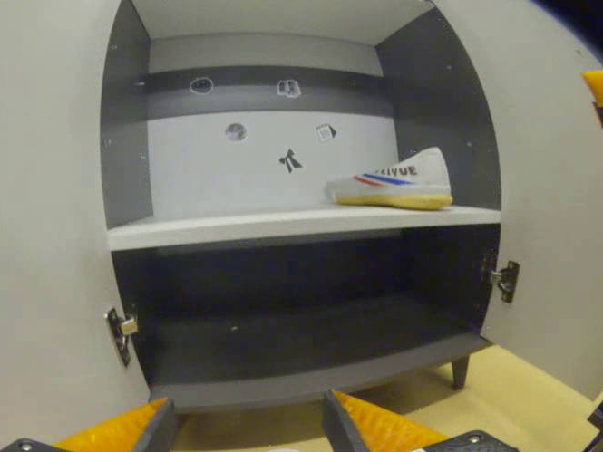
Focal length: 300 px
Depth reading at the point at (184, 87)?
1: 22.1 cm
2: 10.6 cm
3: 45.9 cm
3
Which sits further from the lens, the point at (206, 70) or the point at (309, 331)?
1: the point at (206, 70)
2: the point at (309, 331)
1
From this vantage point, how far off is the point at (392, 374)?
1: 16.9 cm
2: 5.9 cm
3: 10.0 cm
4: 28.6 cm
4
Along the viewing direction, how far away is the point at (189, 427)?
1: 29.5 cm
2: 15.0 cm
1
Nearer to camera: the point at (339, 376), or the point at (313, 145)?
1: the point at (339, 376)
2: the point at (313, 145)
1
